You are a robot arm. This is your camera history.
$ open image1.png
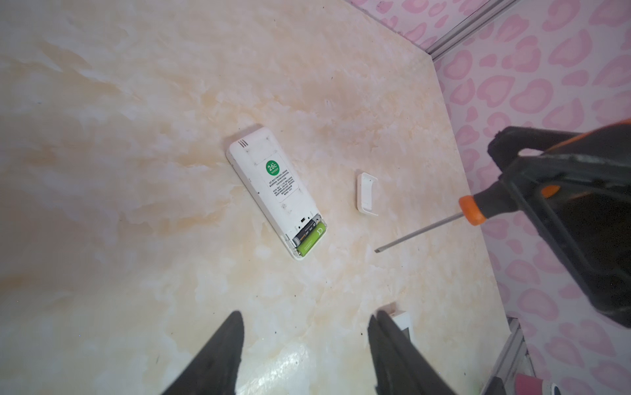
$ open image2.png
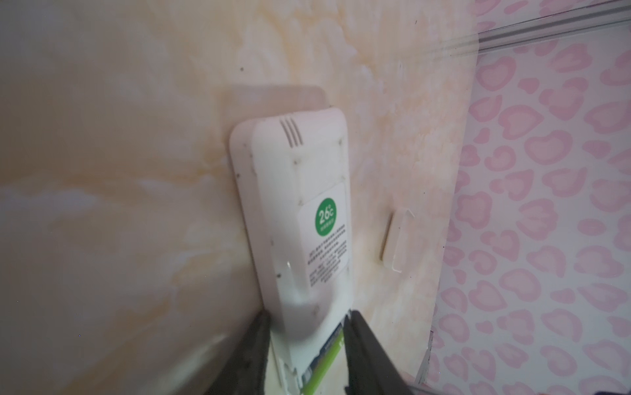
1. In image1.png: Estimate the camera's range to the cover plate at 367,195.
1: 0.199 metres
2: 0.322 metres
2
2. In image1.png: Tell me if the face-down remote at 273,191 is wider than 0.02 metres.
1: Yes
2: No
1
